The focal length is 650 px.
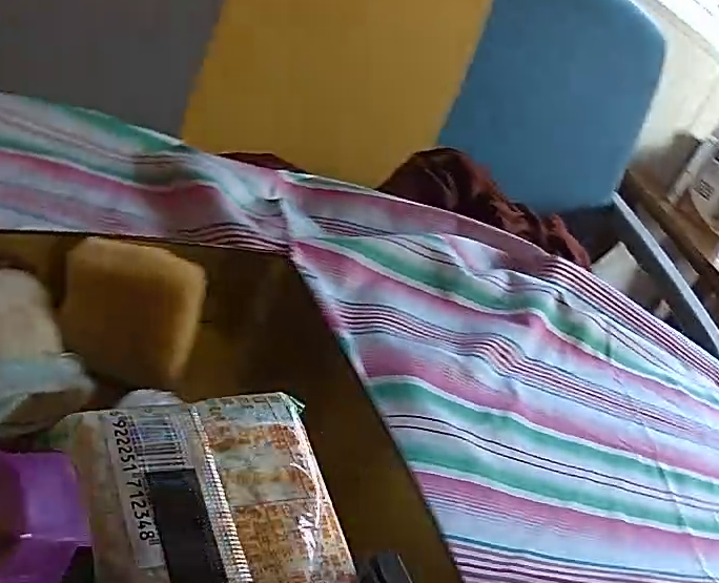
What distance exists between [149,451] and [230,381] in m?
0.212

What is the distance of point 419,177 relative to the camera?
30.23 inches

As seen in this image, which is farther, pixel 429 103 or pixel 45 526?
pixel 429 103

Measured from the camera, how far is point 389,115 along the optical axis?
0.996 metres

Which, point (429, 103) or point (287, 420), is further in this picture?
point (429, 103)

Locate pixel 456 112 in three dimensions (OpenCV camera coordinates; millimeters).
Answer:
(164, -290, 1015)

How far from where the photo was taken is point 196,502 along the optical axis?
0.108m

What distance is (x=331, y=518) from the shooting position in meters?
0.115

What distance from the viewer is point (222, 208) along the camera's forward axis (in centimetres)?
41.8

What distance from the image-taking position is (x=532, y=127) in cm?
105.0

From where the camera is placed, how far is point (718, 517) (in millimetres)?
479

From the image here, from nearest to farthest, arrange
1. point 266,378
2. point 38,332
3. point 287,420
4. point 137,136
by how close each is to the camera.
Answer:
point 287,420
point 38,332
point 266,378
point 137,136

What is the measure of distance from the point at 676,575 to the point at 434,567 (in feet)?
0.872

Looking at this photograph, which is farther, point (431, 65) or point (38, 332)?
point (431, 65)

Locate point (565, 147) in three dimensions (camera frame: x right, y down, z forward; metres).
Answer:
(0.365, -0.257, 1.078)

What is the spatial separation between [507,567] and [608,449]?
0.624 feet

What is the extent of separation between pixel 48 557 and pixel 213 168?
34.4 cm

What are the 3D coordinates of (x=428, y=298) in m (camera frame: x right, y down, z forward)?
(0.052, 0.005, 0.484)

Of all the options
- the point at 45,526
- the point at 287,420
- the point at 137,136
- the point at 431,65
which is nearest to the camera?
the point at 287,420

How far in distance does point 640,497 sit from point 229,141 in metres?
0.768

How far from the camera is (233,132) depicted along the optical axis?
0.962 m

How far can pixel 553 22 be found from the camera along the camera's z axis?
0.992 meters

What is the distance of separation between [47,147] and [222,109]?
1.792ft
